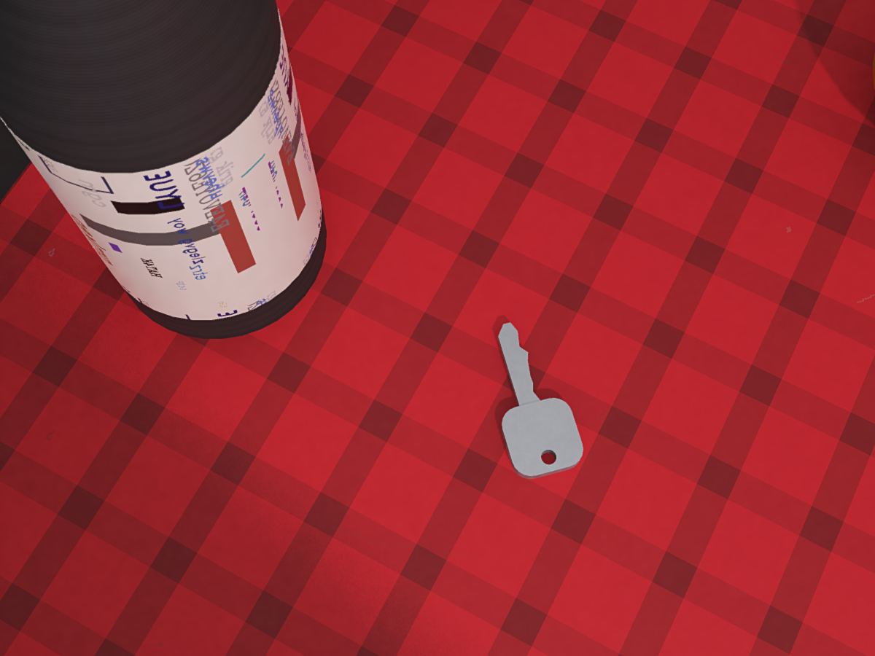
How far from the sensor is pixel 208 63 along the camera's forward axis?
19.3 centimetres

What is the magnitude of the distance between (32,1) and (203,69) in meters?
0.03

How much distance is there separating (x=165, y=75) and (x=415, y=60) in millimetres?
148

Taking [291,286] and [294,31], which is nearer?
[291,286]

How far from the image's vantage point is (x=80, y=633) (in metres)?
0.27

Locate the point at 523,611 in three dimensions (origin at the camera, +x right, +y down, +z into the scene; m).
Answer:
(0.022, 0.071, 0.270)

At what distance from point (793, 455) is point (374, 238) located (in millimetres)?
128

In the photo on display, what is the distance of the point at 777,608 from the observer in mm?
270

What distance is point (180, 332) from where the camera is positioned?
0.29 meters

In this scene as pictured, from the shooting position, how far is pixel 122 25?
18.1 cm

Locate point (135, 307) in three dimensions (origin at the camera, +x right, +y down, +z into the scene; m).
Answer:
(-0.084, -0.006, 0.299)

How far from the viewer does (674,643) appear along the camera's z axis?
267mm

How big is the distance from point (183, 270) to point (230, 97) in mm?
61

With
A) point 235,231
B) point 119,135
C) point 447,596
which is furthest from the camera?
point 447,596

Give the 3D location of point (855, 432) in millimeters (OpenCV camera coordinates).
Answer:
(111, 28, 286)

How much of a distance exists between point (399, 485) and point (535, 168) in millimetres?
101

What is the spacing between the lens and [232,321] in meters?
0.28

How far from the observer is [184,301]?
26.9 cm

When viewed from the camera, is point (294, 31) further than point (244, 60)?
Yes

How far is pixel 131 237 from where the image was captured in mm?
236

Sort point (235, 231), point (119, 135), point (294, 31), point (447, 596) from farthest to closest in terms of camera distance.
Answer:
point (294, 31) → point (447, 596) → point (235, 231) → point (119, 135)

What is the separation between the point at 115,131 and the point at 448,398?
126 millimetres
